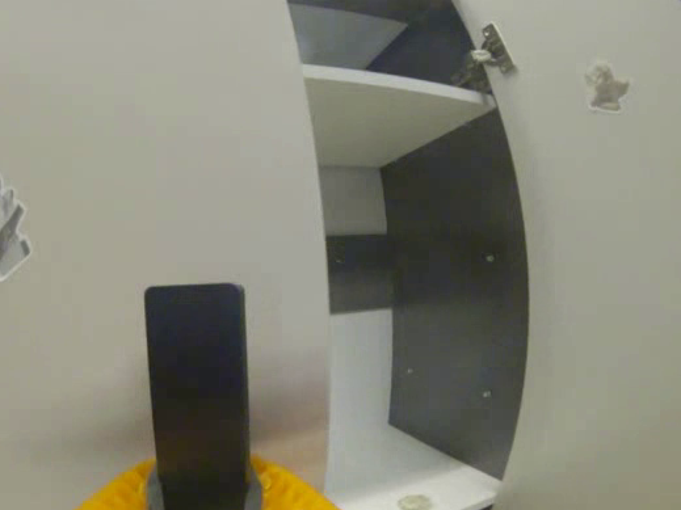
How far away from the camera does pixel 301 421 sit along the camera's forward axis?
0.177 meters

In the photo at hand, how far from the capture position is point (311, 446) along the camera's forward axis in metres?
0.176

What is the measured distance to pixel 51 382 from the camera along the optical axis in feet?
0.518

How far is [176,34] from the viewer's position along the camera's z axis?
193 mm

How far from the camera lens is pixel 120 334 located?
0.169 meters

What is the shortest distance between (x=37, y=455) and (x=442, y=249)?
1.573ft

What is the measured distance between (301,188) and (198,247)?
0.058 meters

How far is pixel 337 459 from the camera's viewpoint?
549mm

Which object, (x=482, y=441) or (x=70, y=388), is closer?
(x=70, y=388)

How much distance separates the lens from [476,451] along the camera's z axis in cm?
44.0

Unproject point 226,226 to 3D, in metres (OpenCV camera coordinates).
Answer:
(-0.051, -0.015, 0.185)

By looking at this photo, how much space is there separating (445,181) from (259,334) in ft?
1.287

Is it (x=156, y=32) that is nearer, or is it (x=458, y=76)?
(x=156, y=32)

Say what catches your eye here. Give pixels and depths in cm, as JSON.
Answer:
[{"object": "cabinet", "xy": [369, 121], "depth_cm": 44.1}, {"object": "hinge", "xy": [484, 51], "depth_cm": 38.3}]

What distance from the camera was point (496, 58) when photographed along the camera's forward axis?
376mm

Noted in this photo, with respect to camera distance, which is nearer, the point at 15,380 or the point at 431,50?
the point at 15,380

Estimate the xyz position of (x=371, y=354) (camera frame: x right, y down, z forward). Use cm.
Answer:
(5.5, 17.1, 63.7)

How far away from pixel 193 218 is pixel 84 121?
0.086 metres
